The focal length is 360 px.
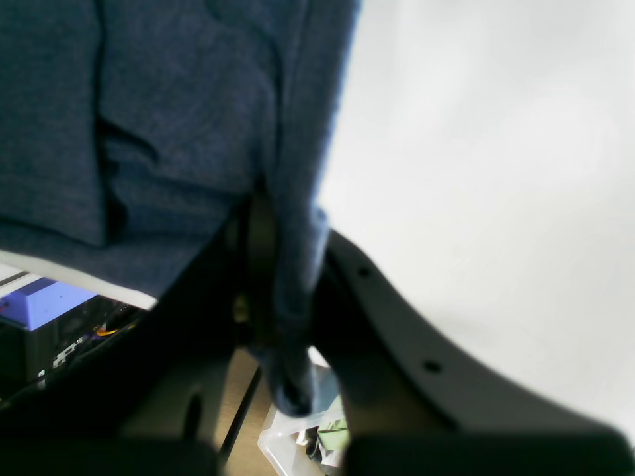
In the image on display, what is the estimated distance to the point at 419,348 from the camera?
0.063 m

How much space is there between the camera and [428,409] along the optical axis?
53 millimetres

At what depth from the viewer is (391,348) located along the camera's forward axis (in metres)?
0.062

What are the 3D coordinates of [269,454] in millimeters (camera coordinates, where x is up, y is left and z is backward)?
(-470, 105, -778)

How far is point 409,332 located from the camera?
0.219ft

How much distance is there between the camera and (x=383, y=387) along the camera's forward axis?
65mm

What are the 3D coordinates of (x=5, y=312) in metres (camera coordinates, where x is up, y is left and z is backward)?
(-0.070, 0.293, -0.311)

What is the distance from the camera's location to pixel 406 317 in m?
0.071

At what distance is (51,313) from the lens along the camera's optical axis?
13.30 inches

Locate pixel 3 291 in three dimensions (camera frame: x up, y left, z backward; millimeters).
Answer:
(-47, 278, -294)

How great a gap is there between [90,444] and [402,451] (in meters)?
0.032

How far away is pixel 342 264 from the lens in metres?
0.087

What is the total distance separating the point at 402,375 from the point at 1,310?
399mm

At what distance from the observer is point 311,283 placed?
94 millimetres
